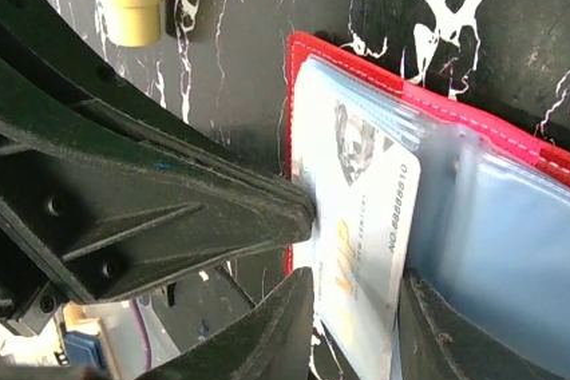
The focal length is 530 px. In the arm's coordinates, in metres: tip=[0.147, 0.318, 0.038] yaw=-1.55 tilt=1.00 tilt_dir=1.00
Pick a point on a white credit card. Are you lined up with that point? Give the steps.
White credit card: at (360, 175)
Going straight down, the gripper lands at: (370, 275)
Offset right in the image ~ -0.004 m
Offset up in the image ~ 0.028 m
Image right, in the arm's axes = (cos(yaw), sin(yaw)) = (cos(-1.55), sin(-1.55)) = (0.021, -1.000)
Image up, in the arm's axes = (-sin(yaw), cos(yaw)) = (1.000, 0.021)
Move = offset right * image right + offset up * image up = -0.004 * (0.021, -1.000) + 0.028 * (1.000, 0.021) = (0.028, 0.005) m
Goal = tip + move = (0.147, 0.318) + (0.028, 0.005) = (0.175, 0.323) m
Distance to move = sqrt(0.028**2 + 0.005**2) = 0.028 m
Lined up (within 0.02 m)? 0.028 >= 0.02, so no
